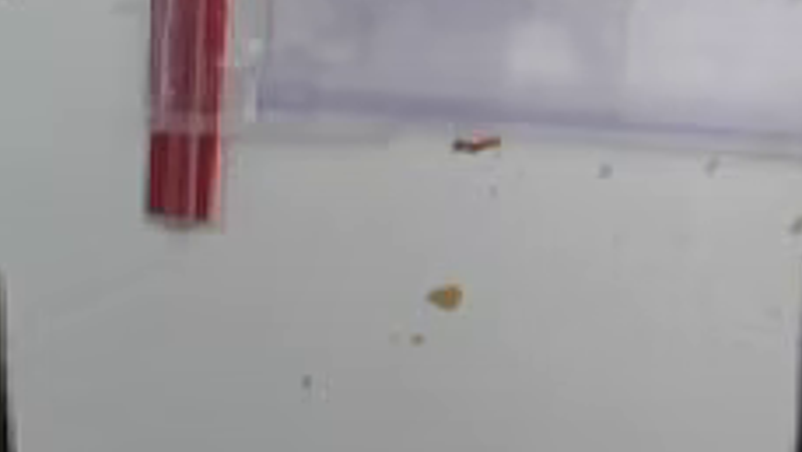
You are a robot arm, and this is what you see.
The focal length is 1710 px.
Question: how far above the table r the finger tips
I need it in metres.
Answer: 0.139

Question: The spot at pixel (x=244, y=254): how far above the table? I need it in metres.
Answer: 0.000

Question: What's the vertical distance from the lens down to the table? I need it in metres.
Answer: 0.253

